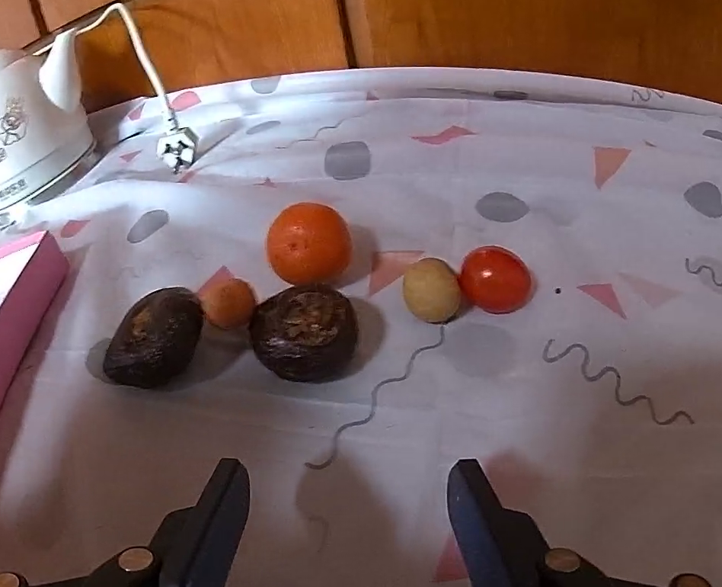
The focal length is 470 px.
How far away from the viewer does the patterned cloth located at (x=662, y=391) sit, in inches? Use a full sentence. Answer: The camera sees the patterned cloth located at (x=662, y=391) at a depth of 6.0 in.
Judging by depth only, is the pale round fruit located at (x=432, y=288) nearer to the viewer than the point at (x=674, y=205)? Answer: Yes.
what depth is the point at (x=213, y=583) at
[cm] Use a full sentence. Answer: The point at (x=213, y=583) has a depth from the camera of 7.5 cm.
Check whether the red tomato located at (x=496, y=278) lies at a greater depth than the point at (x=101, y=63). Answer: No.
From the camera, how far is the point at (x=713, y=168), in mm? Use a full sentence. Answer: The point at (x=713, y=168) appears at a camera distance of 236 mm.
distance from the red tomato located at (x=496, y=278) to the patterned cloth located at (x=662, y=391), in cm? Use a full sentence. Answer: The Euclidean distance from the red tomato located at (x=496, y=278) to the patterned cloth located at (x=662, y=391) measures 8.2 cm.
